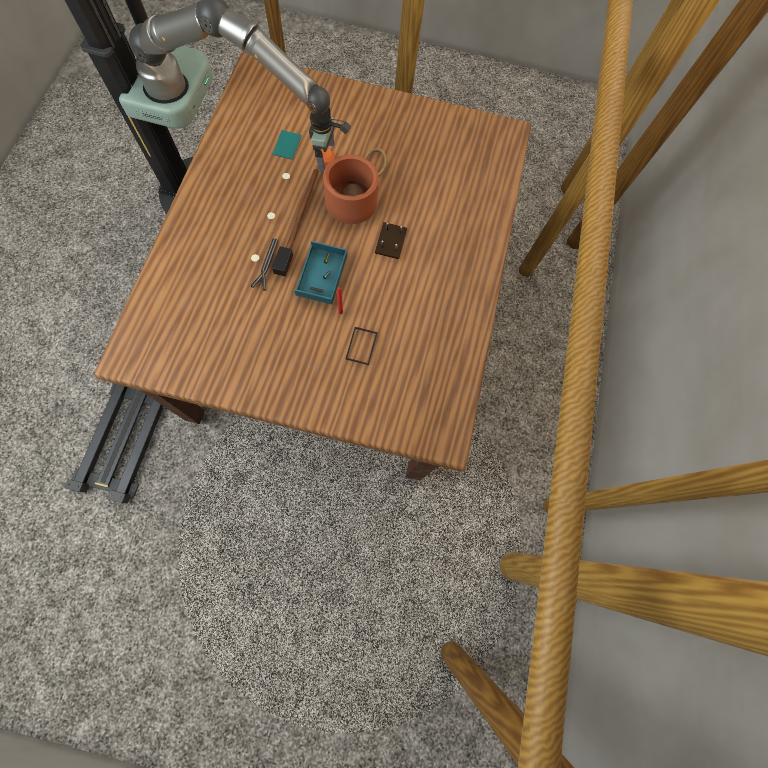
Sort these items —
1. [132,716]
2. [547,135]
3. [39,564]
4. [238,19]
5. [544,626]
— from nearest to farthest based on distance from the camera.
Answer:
[544,626] < [238,19] < [132,716] < [39,564] < [547,135]

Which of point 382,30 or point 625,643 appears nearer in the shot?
point 625,643

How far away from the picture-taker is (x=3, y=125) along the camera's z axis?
2.544 metres

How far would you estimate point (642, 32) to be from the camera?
2698mm

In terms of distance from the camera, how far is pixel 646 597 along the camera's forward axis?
1.066 m

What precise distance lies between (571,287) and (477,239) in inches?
41.76

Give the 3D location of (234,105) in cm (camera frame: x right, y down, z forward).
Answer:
(-58.2, -108.4, 187.0)

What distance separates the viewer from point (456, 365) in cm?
160.3

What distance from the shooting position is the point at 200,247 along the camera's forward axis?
5.503 ft

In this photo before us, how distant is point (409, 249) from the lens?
1725 millimetres

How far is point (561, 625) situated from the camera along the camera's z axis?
88.9 centimetres

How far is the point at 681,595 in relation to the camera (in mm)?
958

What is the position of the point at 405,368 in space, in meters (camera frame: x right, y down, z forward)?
(0.071, -0.051, 1.589)

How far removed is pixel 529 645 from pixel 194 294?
1.944 m

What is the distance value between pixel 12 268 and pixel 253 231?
157.7 centimetres

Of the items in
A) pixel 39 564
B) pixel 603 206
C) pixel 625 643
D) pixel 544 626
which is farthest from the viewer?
pixel 39 564

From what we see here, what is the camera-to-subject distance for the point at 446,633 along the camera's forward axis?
2042 mm

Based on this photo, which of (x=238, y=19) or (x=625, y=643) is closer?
(x=238, y=19)

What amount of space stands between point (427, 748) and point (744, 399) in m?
1.738

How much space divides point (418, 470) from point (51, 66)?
3.078 m

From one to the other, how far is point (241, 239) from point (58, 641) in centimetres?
177.4

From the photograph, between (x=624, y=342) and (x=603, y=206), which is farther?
(x=624, y=342)

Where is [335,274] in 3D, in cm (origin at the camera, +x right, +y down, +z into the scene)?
(-16.9, -38.1, 167.3)
